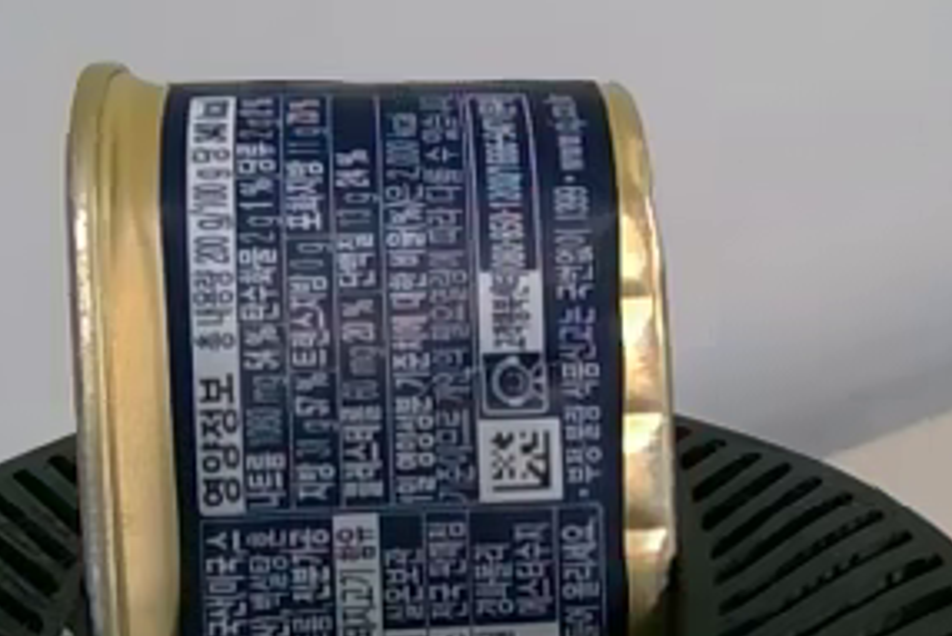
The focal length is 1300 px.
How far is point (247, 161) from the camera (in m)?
0.102
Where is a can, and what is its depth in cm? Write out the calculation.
Position in the image: (374, 394)
Edge pixels: (90, 597), (672, 569)
Apparent size = sqrt((672 - 90)^2 + (597 - 569)^2) = 583 px
True size: about 4.6 cm
Distance from the camera = focal length * true size / apparent size = 1300 * 4.6 / 583 = 10.3 cm
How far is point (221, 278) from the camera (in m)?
0.100
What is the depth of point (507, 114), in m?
0.106
